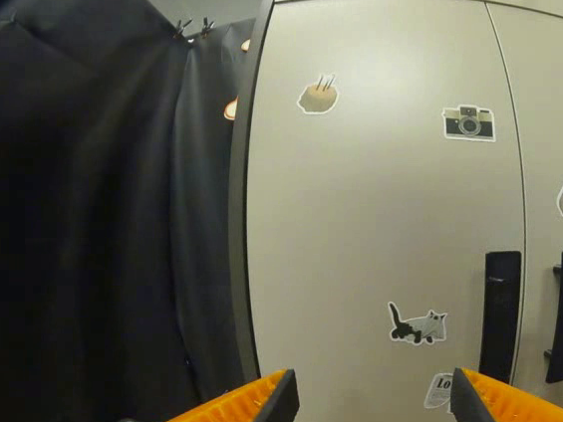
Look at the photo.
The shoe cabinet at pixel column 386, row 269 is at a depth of 24 cm.
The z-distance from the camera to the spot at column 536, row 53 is 22 cm.
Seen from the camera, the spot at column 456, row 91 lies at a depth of 24 cm.
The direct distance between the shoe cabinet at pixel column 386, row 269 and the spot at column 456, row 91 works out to 20 cm.
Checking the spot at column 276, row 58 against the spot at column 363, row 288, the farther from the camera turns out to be the spot at column 276, row 58.
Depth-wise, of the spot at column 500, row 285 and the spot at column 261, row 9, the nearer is the spot at column 500, row 285.
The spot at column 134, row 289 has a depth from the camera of 68 cm.
